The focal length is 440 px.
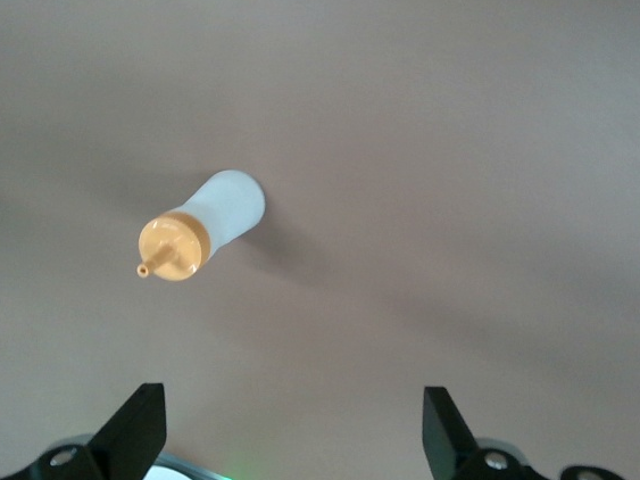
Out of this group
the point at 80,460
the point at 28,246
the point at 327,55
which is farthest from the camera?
the point at 28,246

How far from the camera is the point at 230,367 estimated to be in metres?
0.562

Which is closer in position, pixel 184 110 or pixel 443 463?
pixel 443 463

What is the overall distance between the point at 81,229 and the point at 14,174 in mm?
100

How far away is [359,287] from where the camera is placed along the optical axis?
49.7cm

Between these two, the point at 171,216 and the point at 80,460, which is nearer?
the point at 80,460

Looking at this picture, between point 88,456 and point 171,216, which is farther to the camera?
point 171,216

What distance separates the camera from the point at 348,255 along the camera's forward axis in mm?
487

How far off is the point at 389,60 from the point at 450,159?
0.372 feet

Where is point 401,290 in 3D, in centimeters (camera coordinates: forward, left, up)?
(49.0, -9.1, -5.6)

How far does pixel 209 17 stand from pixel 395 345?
0.403 m

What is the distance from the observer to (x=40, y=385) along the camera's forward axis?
626mm

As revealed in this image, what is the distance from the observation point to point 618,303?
0.455 metres

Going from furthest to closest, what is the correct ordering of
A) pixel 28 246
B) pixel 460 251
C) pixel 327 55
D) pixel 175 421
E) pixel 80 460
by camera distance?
pixel 175 421 → pixel 28 246 → pixel 460 251 → pixel 327 55 → pixel 80 460

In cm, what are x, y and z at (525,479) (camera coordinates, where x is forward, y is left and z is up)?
(10.1, -4.8, -5.5)

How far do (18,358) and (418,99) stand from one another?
0.629m

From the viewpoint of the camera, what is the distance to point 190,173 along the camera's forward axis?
0.487m

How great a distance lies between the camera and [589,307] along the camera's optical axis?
462mm

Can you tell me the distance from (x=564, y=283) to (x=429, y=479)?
309mm

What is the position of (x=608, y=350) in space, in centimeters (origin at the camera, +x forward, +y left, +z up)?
(47.4, -31.6, -12.1)

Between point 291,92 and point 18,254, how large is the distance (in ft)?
1.341

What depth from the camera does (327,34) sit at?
0.418 m

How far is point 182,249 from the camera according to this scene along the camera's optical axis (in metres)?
0.342
